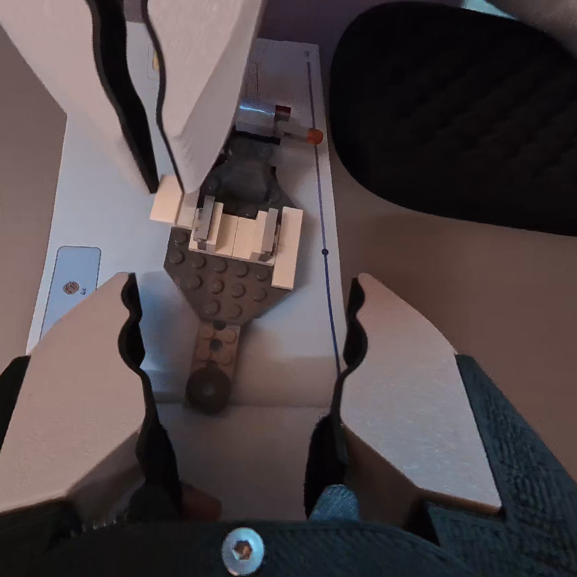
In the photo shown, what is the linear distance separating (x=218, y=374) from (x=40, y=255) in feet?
0.293

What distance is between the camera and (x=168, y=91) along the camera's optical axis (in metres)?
0.085

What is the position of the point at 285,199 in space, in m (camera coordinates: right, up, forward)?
(-0.003, 0.036, 0.150)

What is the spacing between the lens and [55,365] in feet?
0.256

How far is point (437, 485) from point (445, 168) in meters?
0.153

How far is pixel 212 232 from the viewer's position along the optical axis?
0.129 m

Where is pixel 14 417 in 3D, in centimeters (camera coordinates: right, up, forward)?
(-5.5, -2.6, 6.5)

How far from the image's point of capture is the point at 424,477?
6.4 cm

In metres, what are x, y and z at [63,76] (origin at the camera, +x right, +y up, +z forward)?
(-0.054, 0.050, 0.082)

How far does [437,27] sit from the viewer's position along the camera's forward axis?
212 mm

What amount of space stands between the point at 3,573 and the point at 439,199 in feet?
0.645

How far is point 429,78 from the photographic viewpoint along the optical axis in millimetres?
198

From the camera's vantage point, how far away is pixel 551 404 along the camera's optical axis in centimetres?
17.5

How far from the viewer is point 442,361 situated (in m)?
0.091

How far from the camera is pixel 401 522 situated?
0.214 feet

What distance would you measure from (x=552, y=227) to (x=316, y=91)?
0.140 metres

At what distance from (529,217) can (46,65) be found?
0.209 m
